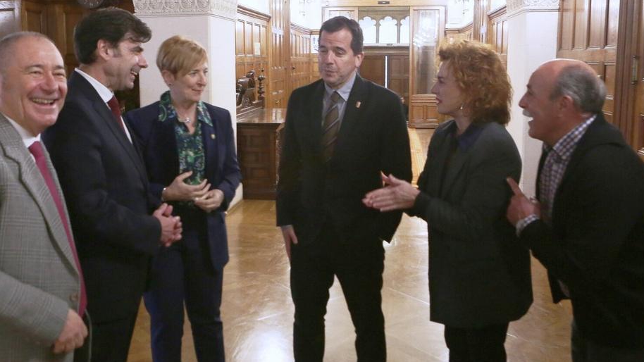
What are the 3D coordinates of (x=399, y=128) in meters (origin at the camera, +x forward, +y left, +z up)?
(2.90, -0.33, 0.22)

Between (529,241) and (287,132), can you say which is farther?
(287,132)

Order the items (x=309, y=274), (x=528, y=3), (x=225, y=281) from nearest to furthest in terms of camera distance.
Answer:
(x=309, y=274), (x=225, y=281), (x=528, y=3)

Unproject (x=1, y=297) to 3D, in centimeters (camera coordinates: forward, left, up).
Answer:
(159, 76, -28)

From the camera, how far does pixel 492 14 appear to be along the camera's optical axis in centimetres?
1048

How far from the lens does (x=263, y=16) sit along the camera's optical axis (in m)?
11.3

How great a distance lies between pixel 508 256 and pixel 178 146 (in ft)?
4.45

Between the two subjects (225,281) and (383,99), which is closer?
(383,99)

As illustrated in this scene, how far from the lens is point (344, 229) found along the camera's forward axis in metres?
2.86

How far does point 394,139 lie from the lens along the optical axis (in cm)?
288

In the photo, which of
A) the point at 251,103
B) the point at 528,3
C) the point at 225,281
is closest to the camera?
the point at 225,281

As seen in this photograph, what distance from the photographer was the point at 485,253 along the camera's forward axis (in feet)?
7.89

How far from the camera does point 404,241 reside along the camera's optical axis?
254 inches

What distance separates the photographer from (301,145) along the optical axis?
9.69 ft

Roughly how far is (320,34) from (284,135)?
1.63 ft

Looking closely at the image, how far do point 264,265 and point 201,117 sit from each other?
9.69ft

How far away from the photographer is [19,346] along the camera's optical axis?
1.69 meters

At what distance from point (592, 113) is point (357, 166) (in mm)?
1034

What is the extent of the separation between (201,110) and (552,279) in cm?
152

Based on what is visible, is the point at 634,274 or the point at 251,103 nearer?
the point at 634,274

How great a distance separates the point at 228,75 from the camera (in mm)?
7614

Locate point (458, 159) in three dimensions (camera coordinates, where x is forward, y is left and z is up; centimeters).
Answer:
(247, -49, 8)

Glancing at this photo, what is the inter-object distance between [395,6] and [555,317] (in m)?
14.8
